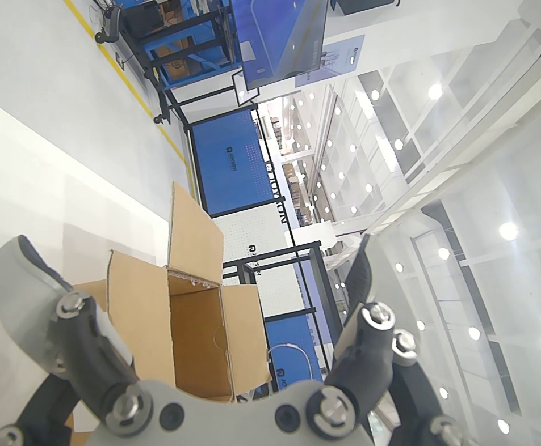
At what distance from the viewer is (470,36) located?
371.9cm

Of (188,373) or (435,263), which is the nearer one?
(188,373)

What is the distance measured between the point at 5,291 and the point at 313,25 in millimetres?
3125

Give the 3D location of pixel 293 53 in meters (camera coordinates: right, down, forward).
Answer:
(0.235, -1.695, 2.741)

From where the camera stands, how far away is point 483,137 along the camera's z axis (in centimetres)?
424.0

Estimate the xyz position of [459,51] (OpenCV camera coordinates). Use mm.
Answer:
(2785, -2520, 4194)

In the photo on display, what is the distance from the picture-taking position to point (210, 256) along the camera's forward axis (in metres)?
0.501

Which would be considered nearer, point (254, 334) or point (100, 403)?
point (100, 403)

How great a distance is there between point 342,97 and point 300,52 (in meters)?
3.077

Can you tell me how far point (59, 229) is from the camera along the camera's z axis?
0.346 meters

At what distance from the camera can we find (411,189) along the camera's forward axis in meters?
5.082

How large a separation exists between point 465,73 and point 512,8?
1008 millimetres

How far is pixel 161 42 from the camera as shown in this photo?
2430 millimetres

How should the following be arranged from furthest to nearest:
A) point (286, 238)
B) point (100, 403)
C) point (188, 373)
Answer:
point (286, 238) → point (188, 373) → point (100, 403)

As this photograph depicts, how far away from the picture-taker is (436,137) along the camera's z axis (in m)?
4.692

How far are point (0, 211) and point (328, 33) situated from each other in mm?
3803

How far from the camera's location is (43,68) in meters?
1.169

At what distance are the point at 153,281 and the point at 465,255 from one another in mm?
5965

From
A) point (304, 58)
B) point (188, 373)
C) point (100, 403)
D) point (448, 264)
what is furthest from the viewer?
point (448, 264)

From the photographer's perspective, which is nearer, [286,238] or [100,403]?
[100,403]

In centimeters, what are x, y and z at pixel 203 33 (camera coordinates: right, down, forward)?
(-62.3, -180.6, 247.8)

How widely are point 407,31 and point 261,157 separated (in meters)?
2.323

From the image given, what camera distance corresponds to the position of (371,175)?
588.4 cm
